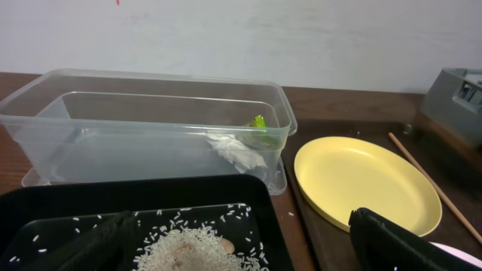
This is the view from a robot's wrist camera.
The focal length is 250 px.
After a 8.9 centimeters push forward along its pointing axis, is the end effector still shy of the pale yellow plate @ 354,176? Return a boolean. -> true
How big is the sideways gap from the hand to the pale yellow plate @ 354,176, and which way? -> right: 16 centimeters
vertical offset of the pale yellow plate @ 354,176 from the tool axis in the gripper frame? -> down: 13 centimeters
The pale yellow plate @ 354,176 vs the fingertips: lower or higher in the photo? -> higher
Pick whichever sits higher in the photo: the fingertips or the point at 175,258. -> the fingertips
